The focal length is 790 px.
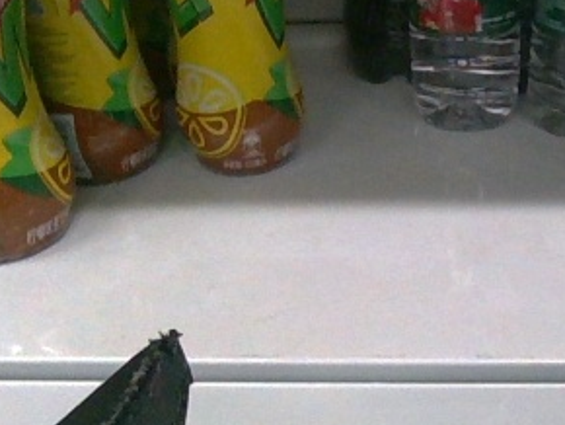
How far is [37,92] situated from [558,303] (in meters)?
0.247

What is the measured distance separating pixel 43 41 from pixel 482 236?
0.227 metres

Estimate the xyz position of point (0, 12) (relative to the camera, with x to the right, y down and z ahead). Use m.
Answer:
(-0.111, -0.081, 0.336)

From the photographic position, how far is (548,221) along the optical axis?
37.0cm

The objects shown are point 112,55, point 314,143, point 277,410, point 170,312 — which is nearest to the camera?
point 277,410

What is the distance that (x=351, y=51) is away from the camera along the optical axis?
530 millimetres

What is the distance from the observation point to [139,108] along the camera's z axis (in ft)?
1.405

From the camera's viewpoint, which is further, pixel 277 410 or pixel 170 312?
pixel 170 312

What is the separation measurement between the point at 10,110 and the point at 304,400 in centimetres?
17.5

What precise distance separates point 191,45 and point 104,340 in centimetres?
14.9

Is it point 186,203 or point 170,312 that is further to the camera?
point 186,203

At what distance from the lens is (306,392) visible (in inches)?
11.99

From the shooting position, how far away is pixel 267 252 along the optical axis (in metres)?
0.375

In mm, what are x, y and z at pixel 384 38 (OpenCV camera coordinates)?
(66, -114, 502)

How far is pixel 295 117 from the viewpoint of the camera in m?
0.429

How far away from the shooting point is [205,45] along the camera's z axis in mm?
393

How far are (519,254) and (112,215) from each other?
204mm

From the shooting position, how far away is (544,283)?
0.331 meters

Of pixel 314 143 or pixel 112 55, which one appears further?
pixel 314 143

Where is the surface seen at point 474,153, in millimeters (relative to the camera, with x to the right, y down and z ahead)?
(109, -34, 434)

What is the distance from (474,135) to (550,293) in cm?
15.0

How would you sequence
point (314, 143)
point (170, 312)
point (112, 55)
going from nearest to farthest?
point (170, 312) < point (112, 55) < point (314, 143)

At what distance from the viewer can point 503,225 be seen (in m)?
0.373
